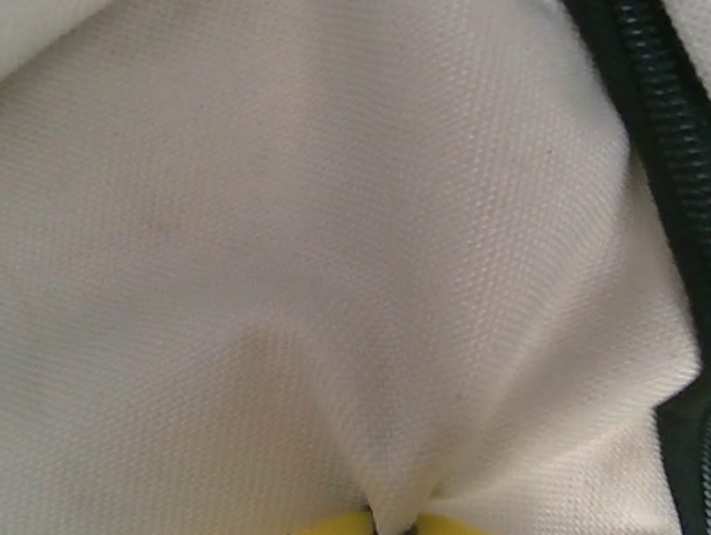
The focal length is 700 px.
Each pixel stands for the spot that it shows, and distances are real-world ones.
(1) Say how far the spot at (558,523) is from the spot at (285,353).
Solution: 1.6 inches
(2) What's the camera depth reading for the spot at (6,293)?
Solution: 3.6 inches
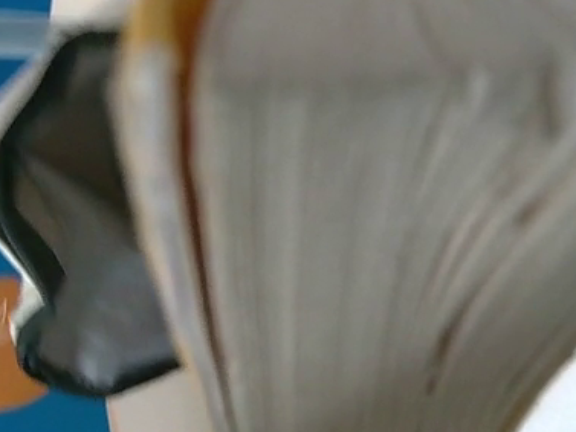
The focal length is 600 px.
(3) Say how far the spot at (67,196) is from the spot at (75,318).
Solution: 2.6 inches
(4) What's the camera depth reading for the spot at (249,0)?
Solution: 2.4 inches
